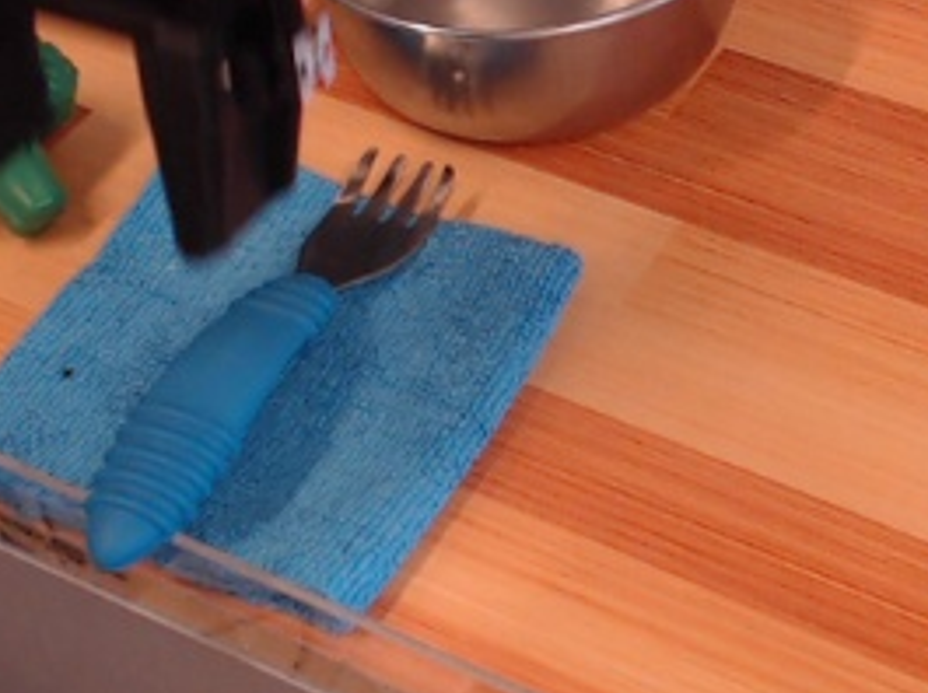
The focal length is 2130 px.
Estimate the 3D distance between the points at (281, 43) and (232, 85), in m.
0.01
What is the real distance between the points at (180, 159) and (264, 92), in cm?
1.8
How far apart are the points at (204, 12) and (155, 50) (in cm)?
1.1
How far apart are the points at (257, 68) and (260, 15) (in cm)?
0.9
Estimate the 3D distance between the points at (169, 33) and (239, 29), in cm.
1.1
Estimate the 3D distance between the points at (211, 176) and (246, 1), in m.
0.03
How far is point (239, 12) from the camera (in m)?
0.34
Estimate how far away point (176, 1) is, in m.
0.34
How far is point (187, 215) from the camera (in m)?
0.37
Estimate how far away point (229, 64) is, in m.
0.34
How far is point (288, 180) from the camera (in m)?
0.38
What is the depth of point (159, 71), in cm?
34.6
